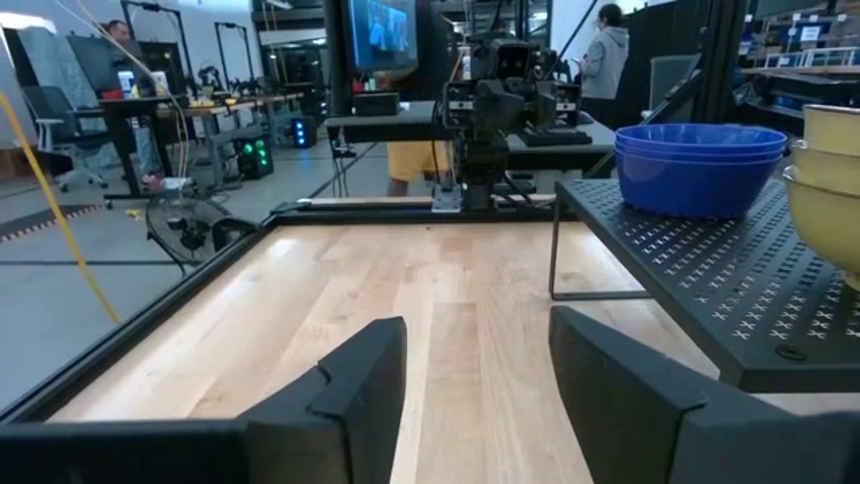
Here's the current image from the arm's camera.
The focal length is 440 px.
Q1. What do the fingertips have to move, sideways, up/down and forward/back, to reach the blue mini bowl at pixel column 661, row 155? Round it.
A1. 0.16m to the right, 0.01m up, 0.23m forward

